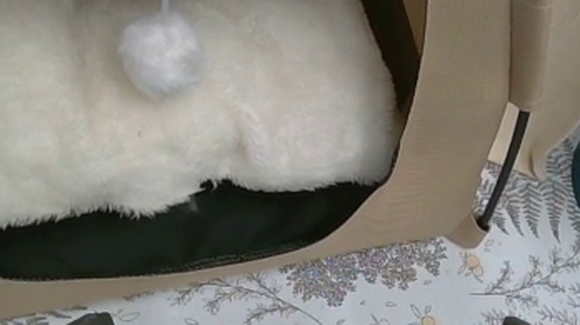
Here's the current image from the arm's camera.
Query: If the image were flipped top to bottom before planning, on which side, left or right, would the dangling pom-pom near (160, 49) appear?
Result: left
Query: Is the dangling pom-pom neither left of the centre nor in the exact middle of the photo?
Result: no
